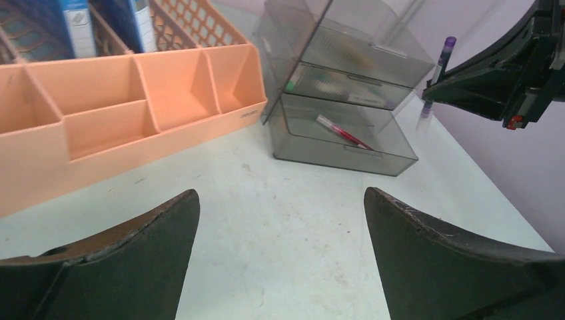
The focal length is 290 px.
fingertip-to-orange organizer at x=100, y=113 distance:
0.20 m
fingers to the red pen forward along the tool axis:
0.27 m
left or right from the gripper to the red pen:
right
